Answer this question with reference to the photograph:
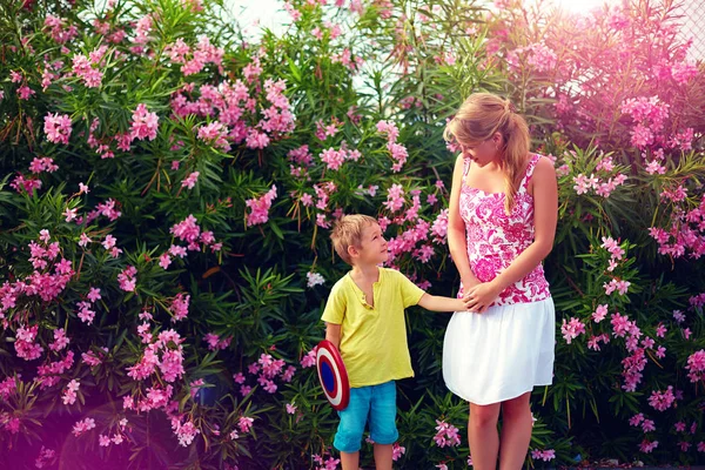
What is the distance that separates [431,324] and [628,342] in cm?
97

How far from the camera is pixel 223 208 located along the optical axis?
4168mm

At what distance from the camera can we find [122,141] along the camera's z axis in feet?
13.4

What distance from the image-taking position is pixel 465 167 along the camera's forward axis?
3471mm

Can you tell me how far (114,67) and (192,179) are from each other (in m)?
0.96

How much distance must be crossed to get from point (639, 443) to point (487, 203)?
6.84 feet

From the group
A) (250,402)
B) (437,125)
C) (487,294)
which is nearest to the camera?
(487,294)

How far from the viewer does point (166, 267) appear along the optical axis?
3.95 m

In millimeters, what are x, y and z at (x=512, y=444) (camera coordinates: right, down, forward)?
(631, 825, 3414)

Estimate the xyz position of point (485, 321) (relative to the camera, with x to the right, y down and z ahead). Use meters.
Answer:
(0.51, 0.33, 3.35)

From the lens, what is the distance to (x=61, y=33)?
4598mm

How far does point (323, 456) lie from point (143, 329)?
1038 millimetres

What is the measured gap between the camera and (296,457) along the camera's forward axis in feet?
13.6

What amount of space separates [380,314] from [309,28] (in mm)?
2124

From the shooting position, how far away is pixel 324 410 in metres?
4.05

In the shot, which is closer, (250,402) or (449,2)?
(250,402)

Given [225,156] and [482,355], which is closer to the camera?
[482,355]

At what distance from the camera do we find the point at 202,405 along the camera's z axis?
155 inches

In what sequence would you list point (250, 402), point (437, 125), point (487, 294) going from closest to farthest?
point (487, 294)
point (250, 402)
point (437, 125)

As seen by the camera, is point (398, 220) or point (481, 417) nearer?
point (481, 417)

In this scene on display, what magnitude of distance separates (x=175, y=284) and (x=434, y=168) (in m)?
1.45

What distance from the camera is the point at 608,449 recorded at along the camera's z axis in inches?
182

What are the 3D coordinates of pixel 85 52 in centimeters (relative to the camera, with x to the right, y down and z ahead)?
(-132, -90, 428)
